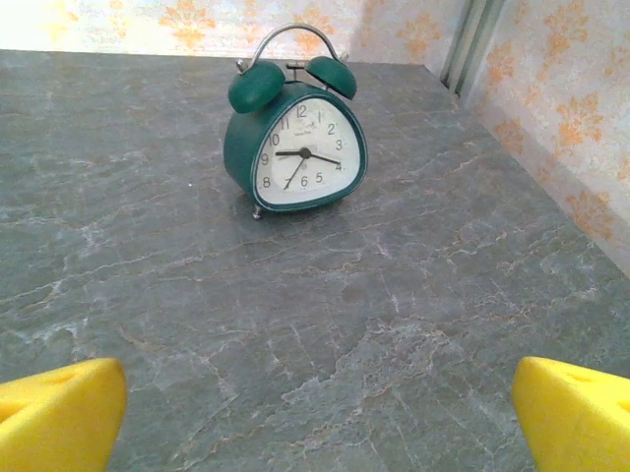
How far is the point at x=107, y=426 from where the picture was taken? roughly 0.087 metres
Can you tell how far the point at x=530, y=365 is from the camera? roughly 0.088 metres
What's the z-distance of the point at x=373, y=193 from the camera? roughly 0.302 metres
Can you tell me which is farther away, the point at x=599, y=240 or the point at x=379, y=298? the point at x=599, y=240
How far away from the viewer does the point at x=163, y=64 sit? roughly 0.431 metres
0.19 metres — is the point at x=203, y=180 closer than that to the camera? no
